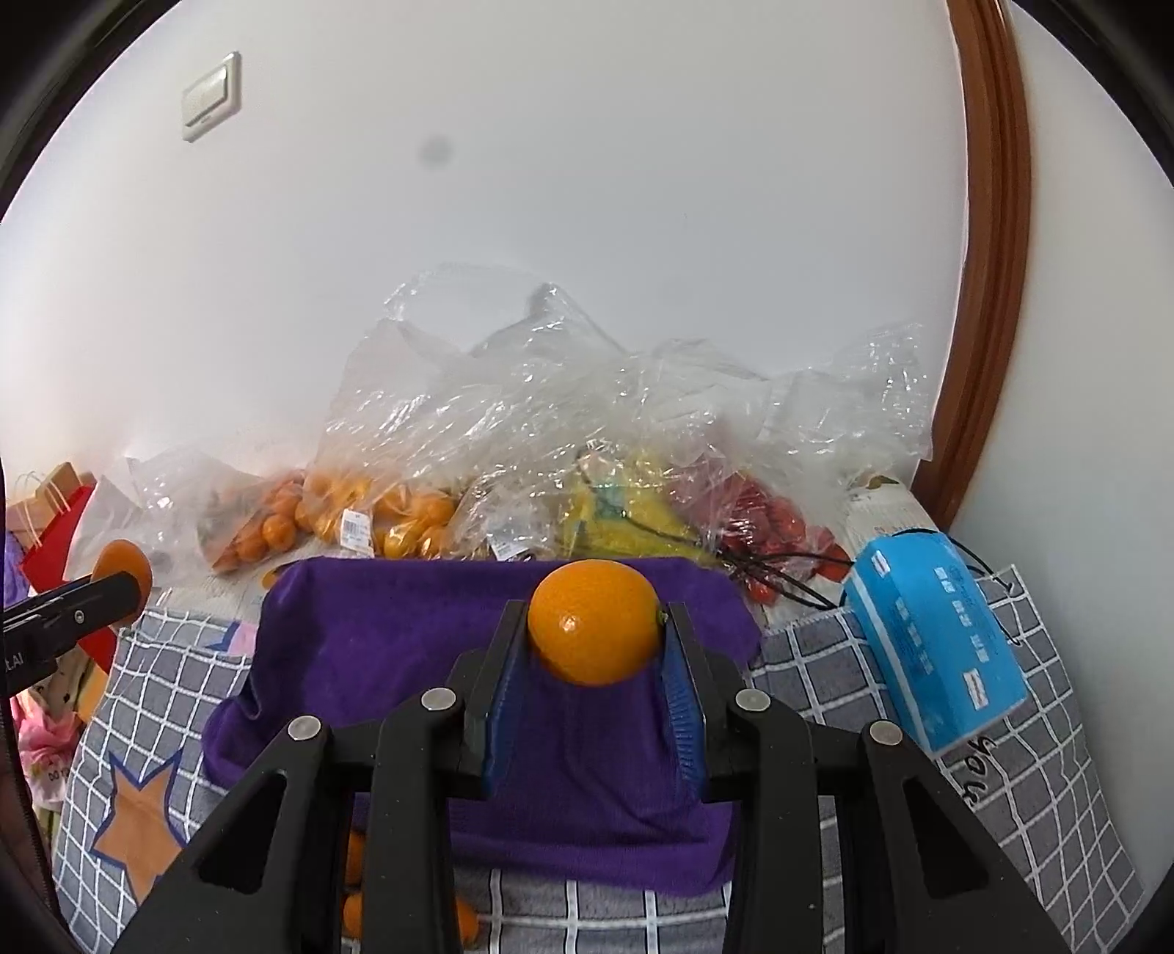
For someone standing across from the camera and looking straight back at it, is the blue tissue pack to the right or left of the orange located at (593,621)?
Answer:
left
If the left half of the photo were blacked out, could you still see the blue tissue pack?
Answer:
yes
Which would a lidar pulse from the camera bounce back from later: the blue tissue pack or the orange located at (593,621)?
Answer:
the blue tissue pack
